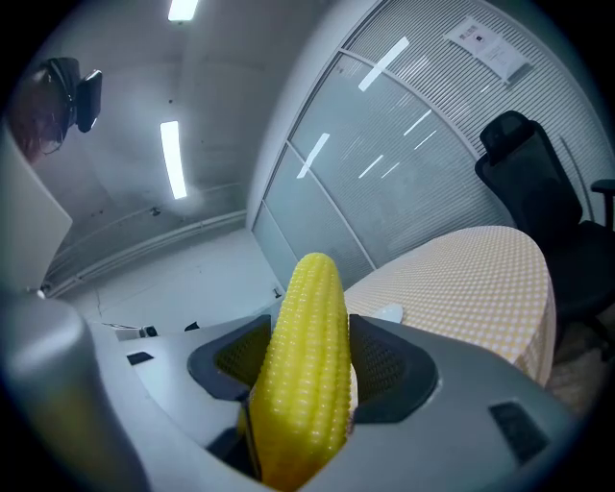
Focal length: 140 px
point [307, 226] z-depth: 1.74m
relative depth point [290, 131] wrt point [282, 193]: -0.53m
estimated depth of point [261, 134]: 1.72m
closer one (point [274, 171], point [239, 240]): Point [274, 171]
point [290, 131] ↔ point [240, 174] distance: 1.68m
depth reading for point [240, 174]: 2.57m
